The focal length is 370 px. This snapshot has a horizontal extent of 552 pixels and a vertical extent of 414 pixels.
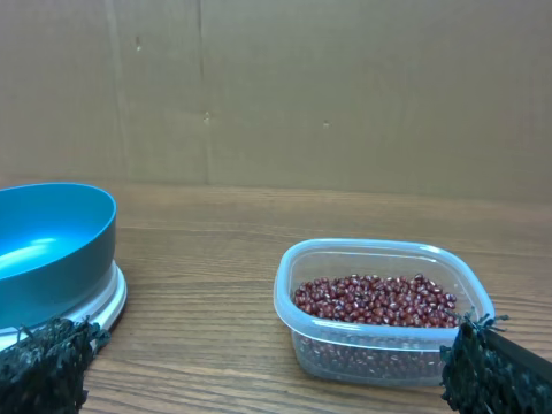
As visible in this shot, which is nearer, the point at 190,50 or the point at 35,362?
the point at 35,362

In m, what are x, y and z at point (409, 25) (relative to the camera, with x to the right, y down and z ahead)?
(0.185, -0.250, 0.512)

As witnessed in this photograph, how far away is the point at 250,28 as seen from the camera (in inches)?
21.11

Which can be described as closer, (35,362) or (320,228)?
(35,362)

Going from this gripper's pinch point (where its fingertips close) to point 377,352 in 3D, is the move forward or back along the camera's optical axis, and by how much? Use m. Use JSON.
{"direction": "forward", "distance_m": 0.163}

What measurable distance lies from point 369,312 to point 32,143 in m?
0.645

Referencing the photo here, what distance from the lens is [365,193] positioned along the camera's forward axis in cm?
61.7

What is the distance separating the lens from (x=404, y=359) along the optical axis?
0.260 m

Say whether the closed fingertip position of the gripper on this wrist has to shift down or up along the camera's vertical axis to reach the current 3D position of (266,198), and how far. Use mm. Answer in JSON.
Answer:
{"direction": "up", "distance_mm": 48}

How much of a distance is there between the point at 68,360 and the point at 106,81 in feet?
1.972

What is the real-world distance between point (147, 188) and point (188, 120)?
0.447ft

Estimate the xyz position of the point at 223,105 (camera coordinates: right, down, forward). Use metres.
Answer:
(-0.083, -0.161, 0.589)

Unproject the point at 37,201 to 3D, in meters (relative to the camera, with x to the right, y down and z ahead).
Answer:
(-0.245, -0.005, 0.380)

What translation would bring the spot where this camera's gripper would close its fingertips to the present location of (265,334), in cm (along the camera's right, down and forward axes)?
(-0.9, 8.1, 24.4)

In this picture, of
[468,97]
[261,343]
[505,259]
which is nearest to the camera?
[261,343]

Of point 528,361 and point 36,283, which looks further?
point 36,283

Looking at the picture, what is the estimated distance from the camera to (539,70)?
0.517 metres

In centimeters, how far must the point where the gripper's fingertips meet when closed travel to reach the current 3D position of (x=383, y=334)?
17.2

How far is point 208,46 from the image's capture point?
21.78 inches

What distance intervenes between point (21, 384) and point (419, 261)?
321mm

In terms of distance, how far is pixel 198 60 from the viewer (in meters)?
0.563

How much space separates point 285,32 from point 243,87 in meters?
0.101

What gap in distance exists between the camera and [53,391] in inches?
3.24

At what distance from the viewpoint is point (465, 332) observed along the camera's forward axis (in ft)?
0.304

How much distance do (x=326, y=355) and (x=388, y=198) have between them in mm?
379

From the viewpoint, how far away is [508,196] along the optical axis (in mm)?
600

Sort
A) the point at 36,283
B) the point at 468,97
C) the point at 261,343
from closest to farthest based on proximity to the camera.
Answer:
the point at 36,283 → the point at 261,343 → the point at 468,97
